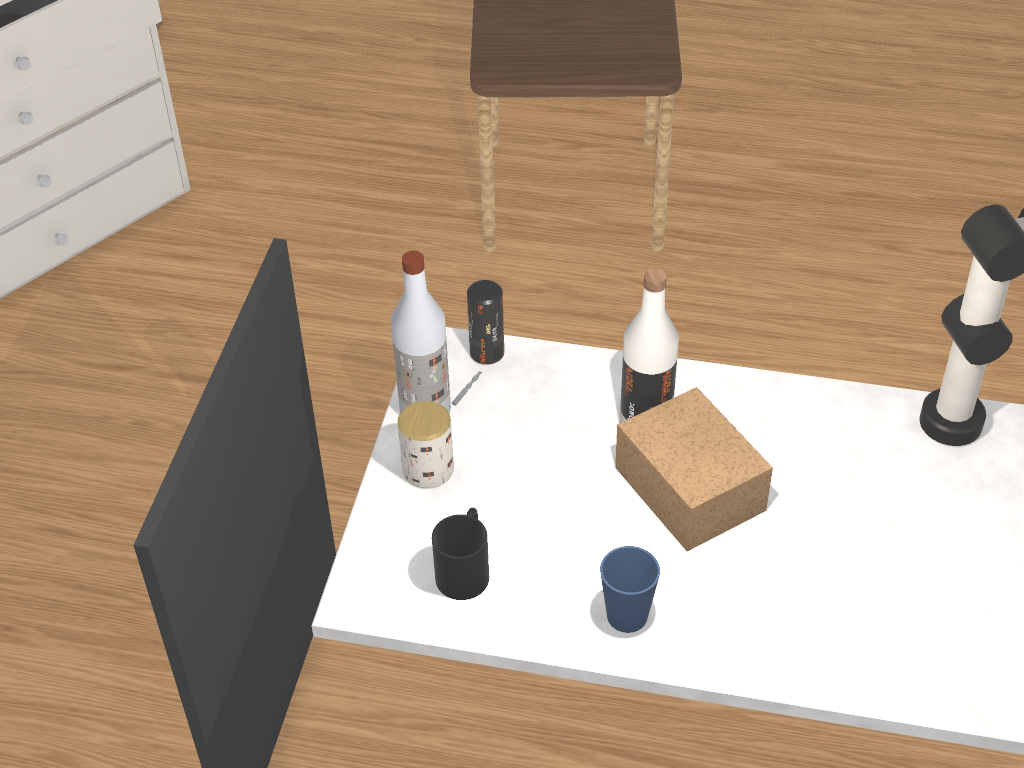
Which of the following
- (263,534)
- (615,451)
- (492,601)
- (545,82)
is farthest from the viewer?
(545,82)

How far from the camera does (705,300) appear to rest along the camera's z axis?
11.634 ft

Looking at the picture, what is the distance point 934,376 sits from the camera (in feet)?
11.085

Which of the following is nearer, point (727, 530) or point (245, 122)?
point (727, 530)

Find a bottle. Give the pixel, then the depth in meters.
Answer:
[649, 351], 2.209 meters

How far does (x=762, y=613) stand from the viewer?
2.143m

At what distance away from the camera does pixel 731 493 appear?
2177 millimetres

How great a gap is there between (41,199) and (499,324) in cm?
151.8

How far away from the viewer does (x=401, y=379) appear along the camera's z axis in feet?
7.619

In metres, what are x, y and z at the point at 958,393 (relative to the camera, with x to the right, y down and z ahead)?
(0.629, 0.013, 2.280)

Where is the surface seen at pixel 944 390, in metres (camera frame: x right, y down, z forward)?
(0.614, 0.009, 2.299)

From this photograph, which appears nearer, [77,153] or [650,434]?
[650,434]

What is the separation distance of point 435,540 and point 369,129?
6.665 feet

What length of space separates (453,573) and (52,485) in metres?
1.377

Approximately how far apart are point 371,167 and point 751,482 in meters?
1.929

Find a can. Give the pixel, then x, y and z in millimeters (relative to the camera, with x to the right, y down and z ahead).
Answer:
(426, 444), at (-118, 83, 2226)

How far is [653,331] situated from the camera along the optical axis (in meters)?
2.197

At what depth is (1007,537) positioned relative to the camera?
2.222 meters

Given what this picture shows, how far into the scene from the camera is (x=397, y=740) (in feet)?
9.218
